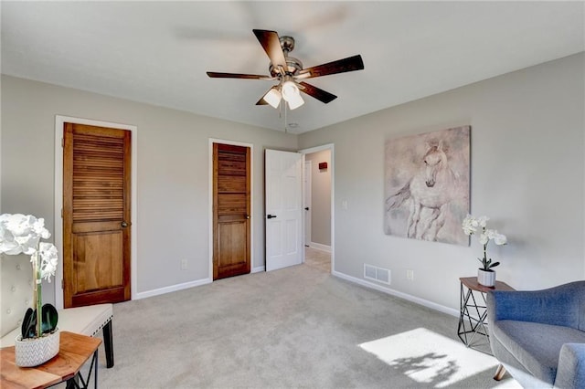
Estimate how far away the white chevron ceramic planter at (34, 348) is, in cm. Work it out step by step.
Opposite edges: (14, 353), (59, 345)
Physical size ≈ 20.5 cm
Apparent size = sqrt((59 - 14)^2 + (353 - 345)^2) = 46 px
Focal length ≈ 260 px
Depth = focal length * physical size / apparent size = 260 * 20.5 / 46 = 115.9 cm
